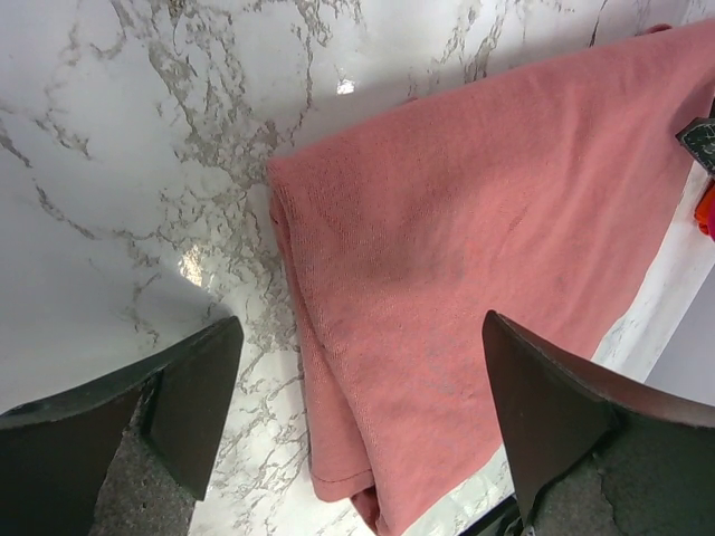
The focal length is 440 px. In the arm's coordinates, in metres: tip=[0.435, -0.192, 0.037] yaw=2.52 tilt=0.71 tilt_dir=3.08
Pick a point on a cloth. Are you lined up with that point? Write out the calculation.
Cloth: pixel (517, 194)
Spot straight below the gripper: (357, 323)
Error right in the image ≈ 0.071 m
Error up in the image ≈ 0.031 m
Image right, in the arm's axes = (cos(yaw), sin(yaw)) = (cos(2.52), sin(2.52)) = (-0.813, 0.582)
Image up, in the arm's axes = (-sin(yaw), cos(yaw)) = (-0.582, -0.813)
Move = error right × image right + error up × image up = 0.071 × (-0.813, 0.582) + 0.031 × (-0.582, -0.813) = (-0.076, 0.016) m
New position = tip + move = (0.435, -0.192) + (-0.076, 0.016) = (0.359, -0.176) m
Length of the move = √((-0.076)² + 0.016²) = 0.078 m
Lined up (within 0.02 m)? 0.078 ≥ 0.02, so no
